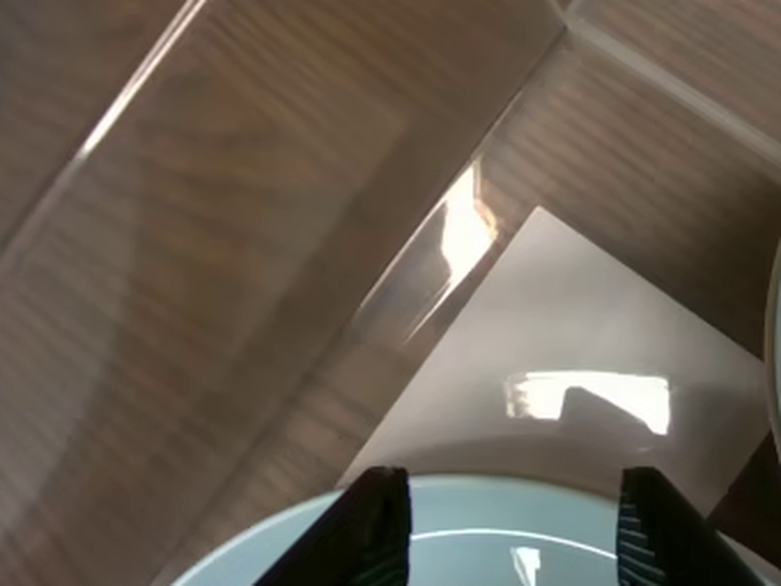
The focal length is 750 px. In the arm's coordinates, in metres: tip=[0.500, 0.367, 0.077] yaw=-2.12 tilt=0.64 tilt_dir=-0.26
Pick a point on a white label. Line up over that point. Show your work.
White label: pixel (554, 327)
Going straight down, the gripper lands at: (574, 453)
Gap right in the image ≈ -0.005 m
Gap up in the image ≈ 0.029 m
Image right, in the arm's axes = (cos(yaw), sin(yaw)) = (cos(-2.12), sin(-2.12)) = (-0.522, -0.853)
Image up, in the arm's axes = (-sin(yaw), cos(yaw)) = (0.853, -0.522)
Move = gap right × image right + gap up × image up = -0.005 × (-0.522, -0.853) + 0.029 × (0.853, -0.522) = (0.027, -0.011) m
Target = tip + move = (0.500, 0.367) + (0.027, -0.011) = (0.527, 0.356) m
Distance to move = √(0.027² + (-0.011)²) = 0.029 m
Lined up before the move (within 0.02 m)? 0.029 ≥ 0.02, so no
